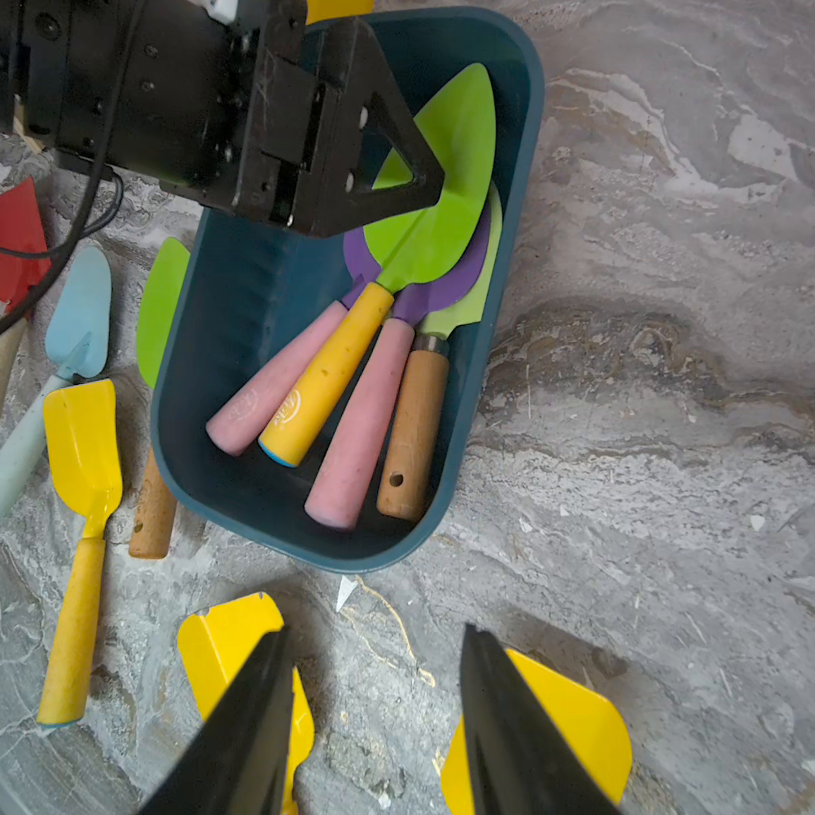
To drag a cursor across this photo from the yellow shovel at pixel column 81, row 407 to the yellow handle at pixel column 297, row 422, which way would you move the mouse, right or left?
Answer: Right
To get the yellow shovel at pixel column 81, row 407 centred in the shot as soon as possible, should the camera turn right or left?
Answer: Left
